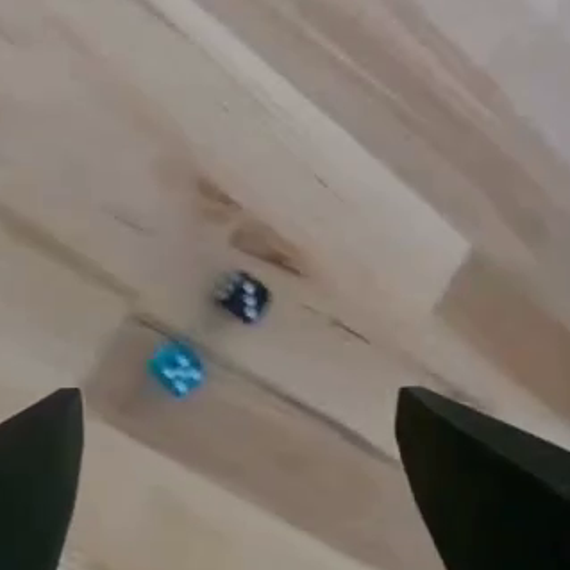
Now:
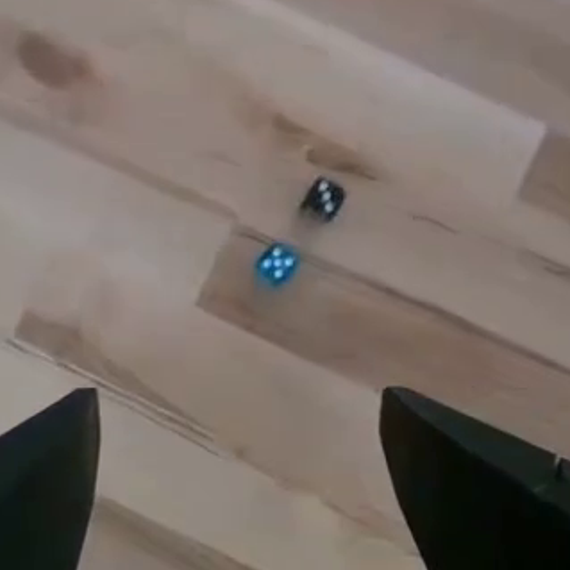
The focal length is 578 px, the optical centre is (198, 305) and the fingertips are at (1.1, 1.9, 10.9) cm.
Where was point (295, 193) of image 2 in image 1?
[212, 282]
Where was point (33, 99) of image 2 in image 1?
out of view
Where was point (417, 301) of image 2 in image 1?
[320, 414]
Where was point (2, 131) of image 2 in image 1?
out of view
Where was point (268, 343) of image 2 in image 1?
[151, 451]
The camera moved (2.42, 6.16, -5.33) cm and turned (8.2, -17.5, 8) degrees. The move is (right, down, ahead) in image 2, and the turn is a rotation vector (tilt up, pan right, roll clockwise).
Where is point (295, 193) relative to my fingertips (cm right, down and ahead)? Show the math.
Match in image 1: (212, 282)
Lens distortion: small
With the camera's turn undone = (212, 282) rotated by (-8.2, 17.5, -8) degrees = (398, 352)
Parallax in y = 352 - 193 = 159 px
Pixels from centre = 352 - 305 = 47 px
Depth = (focal length * move down - pixels from centre * move ahead) / parallax = (578 * 6.16 - 47 * (-5.33)) / 159 = (3560.48 - (-250.51)) / 159 = 3810.99 / 159 = 24.0 cm
Right of the camera = (x - centre x) * depth / focal length = (295 - 198) * 24.0 / 578 = 4.0 cm
Down from the camera = (y - centre y) * depth / focal length = (193 - 305) * 24.0 / 578 = -4.7 cm
Offset = (right, down, depth) - fingertips = (4.0, -4.7, 24.0) - (1.1, 1.9, 10.9) = (2.9, -6.6, 13.1) cm
Would the fingertips close on that exact spot? no
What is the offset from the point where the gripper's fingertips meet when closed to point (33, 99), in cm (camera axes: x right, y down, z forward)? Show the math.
Match in image 1: out of view, so can't triangulate
Estimated depth ~ 24.6 cm
Right of the camera ~ -7.1 cm
Down from the camera ~ -8.9 cm
Offset = (right, down, depth) - fingertips = (-7.1, -8.9, 24.6) - (1.1, 1.9, 10.9) = (-8.2, -10.8, 13.7) cm
Would the fingertips close on that exact spot? no
